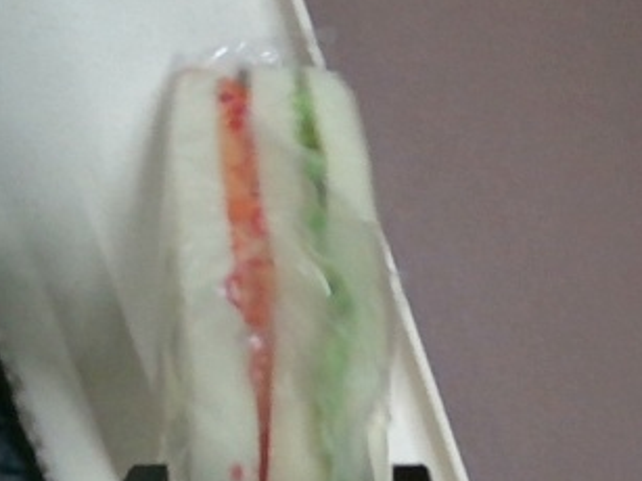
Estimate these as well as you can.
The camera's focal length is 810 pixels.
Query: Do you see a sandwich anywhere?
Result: yes
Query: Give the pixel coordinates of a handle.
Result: I can't see the handle here.
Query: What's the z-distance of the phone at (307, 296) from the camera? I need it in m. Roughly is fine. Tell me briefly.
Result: No phone in view, so I can't say.
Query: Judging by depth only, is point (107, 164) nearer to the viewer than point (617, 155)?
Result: yes
